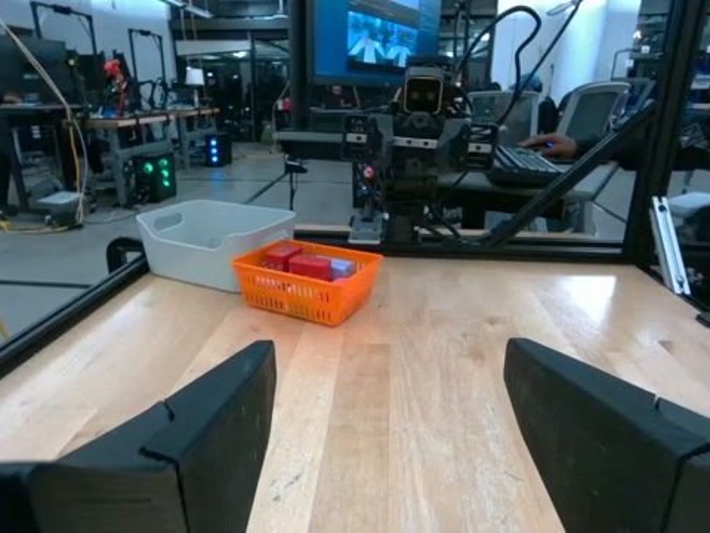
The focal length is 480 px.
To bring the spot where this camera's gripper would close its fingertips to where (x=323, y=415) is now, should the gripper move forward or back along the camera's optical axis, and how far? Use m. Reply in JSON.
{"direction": "forward", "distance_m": 0.272}

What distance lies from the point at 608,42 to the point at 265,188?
336.5 centimetres

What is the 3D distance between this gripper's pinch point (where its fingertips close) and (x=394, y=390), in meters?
0.320

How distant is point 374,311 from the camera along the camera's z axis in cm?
56.5

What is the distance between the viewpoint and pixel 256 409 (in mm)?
88

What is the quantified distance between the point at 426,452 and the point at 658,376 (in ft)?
0.816

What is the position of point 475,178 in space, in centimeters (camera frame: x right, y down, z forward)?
(25.3, -18.5, 101.4)

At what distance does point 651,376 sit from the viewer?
17.31 inches

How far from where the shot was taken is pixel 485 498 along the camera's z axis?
11.95 inches

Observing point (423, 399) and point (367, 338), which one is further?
point (367, 338)

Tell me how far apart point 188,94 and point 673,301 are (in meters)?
5.399

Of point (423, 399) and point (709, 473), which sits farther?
point (423, 399)

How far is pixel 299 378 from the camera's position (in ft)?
1.418

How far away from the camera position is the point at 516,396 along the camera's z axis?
10.1 cm

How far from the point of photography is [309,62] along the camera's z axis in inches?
44.35

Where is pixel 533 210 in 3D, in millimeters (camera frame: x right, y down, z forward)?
(264, -82, 716)

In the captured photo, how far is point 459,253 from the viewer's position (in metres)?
0.749

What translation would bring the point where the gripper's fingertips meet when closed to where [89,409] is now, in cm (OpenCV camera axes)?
(-22.4, 9.6, 27.2)

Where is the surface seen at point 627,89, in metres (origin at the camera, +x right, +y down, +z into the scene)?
(0.931, -0.603, 1.649)

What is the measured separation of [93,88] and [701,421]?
5001 mm

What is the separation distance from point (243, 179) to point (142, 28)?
190.6cm

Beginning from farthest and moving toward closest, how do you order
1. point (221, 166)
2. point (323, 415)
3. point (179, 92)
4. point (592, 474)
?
point (221, 166) > point (179, 92) > point (323, 415) > point (592, 474)

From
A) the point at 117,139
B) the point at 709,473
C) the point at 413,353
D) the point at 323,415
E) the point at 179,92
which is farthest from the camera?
the point at 179,92

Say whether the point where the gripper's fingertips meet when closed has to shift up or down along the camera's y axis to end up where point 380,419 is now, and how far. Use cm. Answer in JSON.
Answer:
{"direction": "down", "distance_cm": 10.0}

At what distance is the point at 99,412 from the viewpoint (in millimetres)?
378

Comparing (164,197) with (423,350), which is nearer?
(423,350)

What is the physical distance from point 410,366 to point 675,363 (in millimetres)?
256
